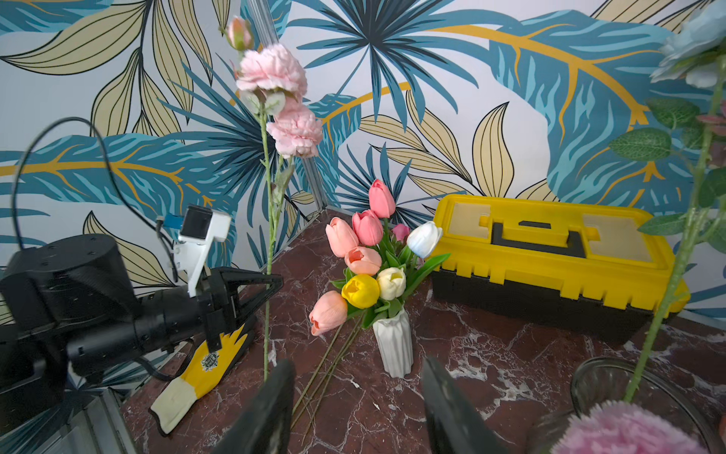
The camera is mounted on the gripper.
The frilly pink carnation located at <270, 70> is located 257 millimetres from the end effector's fingertips.
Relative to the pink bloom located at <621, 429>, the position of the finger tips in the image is higher.
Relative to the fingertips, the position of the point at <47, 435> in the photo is lower.
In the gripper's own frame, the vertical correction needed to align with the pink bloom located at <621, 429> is 55 millimetres down.
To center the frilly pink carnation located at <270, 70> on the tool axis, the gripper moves 86 millimetres left and 102 millimetres up.
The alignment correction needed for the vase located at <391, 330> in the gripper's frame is 51 millimetres right and 223 millimetres down.
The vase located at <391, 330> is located 317 millimetres from the end effector's fingertips.
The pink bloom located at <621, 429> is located 143 millimetres from the end effector's fingertips.
